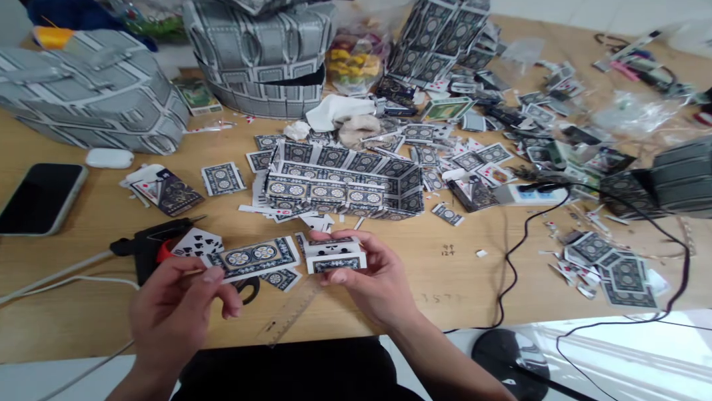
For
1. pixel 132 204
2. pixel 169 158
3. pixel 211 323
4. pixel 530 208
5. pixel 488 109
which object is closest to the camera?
pixel 211 323

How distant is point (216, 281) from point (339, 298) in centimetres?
19.2

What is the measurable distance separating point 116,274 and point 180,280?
0.635 ft

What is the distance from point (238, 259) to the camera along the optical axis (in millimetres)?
178

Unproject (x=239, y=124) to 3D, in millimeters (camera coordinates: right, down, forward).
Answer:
(-232, -201, 400)

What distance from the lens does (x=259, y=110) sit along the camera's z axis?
0.405m

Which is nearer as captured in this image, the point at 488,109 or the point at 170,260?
the point at 170,260

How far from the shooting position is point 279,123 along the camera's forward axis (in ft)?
1.431

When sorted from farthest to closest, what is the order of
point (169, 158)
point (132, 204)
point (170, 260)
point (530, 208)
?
point (530, 208) → point (169, 158) → point (132, 204) → point (170, 260)

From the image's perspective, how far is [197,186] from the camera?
313 millimetres

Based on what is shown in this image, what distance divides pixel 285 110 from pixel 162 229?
13.93 inches

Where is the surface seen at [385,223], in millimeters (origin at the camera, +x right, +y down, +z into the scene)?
(50, 57, 388)

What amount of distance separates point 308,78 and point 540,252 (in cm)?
67.4

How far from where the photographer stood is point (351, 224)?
360mm

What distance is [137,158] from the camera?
1.014 ft

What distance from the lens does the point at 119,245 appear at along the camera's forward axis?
0.228 metres

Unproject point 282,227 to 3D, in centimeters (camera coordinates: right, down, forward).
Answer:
(-12.1, 5.8, 32.4)

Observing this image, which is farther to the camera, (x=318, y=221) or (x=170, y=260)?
(x=318, y=221)

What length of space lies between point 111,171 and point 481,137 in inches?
29.78

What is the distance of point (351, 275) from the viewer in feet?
0.611

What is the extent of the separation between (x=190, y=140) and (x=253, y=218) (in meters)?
0.231

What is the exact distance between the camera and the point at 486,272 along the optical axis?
0.393 metres
